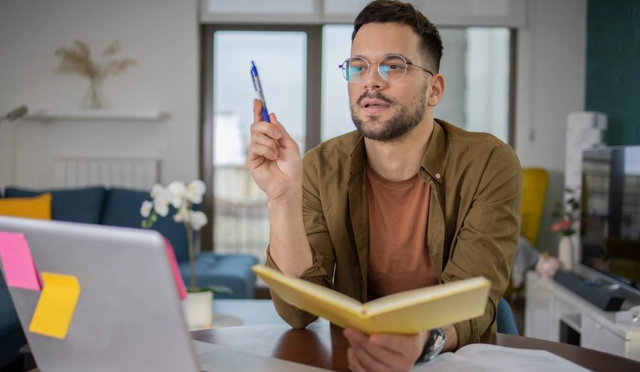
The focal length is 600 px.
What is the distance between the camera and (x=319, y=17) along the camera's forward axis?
4.69 meters

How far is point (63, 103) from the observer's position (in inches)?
185

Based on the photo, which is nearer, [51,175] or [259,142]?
[259,142]

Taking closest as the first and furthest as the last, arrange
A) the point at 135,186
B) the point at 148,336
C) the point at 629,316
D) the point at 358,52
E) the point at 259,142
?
the point at 148,336 → the point at 259,142 → the point at 358,52 → the point at 629,316 → the point at 135,186

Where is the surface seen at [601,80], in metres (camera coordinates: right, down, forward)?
(2.04, -0.76, 4.37)

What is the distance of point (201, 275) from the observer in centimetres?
327

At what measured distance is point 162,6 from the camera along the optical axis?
4.69 m

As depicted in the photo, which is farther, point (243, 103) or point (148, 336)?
point (243, 103)

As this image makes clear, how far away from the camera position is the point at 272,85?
486cm

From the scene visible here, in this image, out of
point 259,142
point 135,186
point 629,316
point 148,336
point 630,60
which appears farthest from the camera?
point 135,186

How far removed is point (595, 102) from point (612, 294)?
8.00 ft

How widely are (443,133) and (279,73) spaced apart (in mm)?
3518

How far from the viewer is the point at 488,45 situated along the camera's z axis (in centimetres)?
486

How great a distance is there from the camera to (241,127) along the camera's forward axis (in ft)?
16.1

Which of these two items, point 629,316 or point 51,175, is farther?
point 51,175

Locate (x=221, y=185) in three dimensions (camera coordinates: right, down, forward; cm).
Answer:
(-80, -1, 488)

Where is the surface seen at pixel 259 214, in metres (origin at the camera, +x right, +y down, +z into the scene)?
(-0.49, 0.23, 4.92)

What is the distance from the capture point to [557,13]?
15.6 feet

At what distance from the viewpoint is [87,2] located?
4.68 m

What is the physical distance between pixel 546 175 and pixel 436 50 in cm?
337

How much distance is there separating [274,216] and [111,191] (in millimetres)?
3031

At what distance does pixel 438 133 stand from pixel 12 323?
6.78 feet

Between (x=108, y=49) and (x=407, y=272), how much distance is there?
3966 mm
